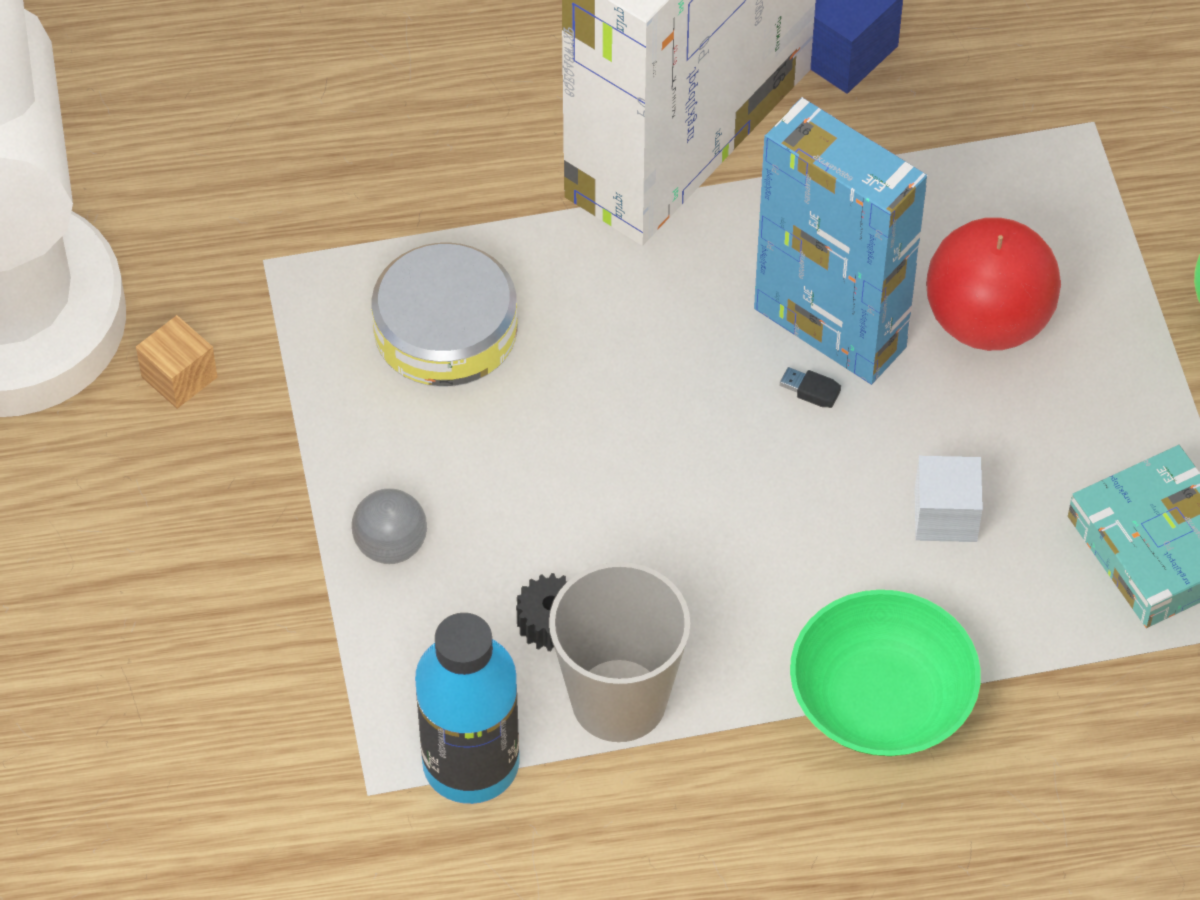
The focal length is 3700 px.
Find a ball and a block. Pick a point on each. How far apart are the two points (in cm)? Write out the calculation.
Ball: at (389, 526), depth ≈ 207.2 cm
Block: at (948, 498), depth ≈ 208.7 cm
Difference across the image ≈ 31.5 cm
Depth difference = 208.7 - 207.2 = 1.5 cm
Total distance = sqrt(difference across the image^2 + depth difference^2) = sqrt(31.5^2 + 1.5^2) = 31.5 cm
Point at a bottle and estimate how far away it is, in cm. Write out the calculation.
Position in the image: (467, 711)
Opposite edges: (418, 710), (517, 705)
Size in the image = sqrt((517 - 418)^2 + (710 - 705)^2) = 99 px
Real size ≈ 5.2 cm
Distance from the camera = focal length * real size / size in the image = 3700 * 5.2 / 99 = 194.3 cm
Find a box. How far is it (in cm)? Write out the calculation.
Position in the image: (1146, 532)
Opposite edges: (1122, 470), (1187, 608)
Size in the image = sqrt((1187 - 1122)^2 + (608 - 470)^2) = 153 px
Real size ≈ 8.8 cm
Distance from the camera = focal length * real size / size in the image = 3700 * 8.8 / 153 = 212.8 cm
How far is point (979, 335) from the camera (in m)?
2.146
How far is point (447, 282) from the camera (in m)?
2.169
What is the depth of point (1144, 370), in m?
2.178
